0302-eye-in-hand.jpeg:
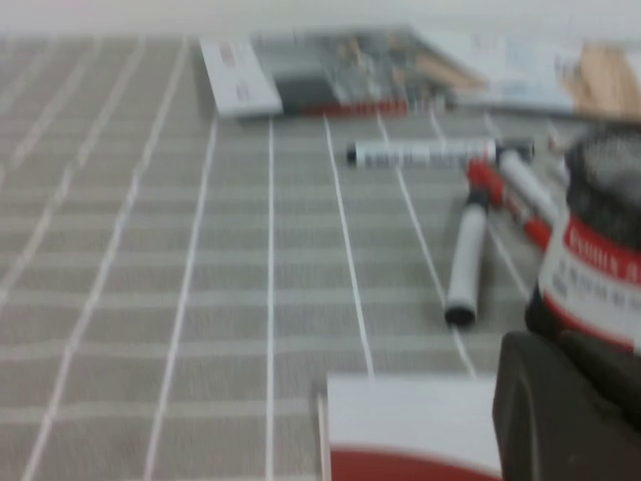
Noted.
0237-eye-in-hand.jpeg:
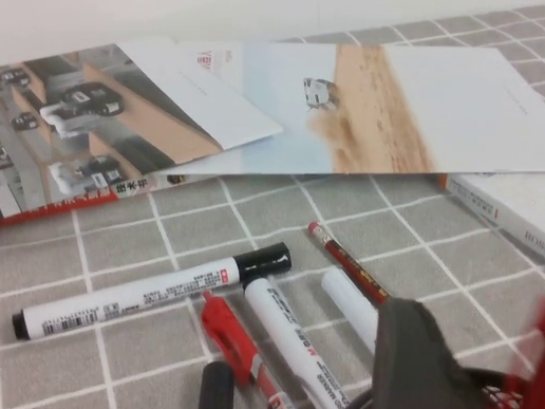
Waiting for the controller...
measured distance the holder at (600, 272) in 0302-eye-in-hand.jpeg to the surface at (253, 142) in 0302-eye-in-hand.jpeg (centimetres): 30.5
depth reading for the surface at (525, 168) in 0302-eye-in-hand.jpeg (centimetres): 43.9
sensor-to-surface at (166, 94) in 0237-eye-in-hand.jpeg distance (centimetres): 48.6
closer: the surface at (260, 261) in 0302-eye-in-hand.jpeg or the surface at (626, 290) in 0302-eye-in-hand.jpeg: surface at (626, 290) in 0302-eye-in-hand.jpeg
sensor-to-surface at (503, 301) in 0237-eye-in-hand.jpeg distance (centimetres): 34.6
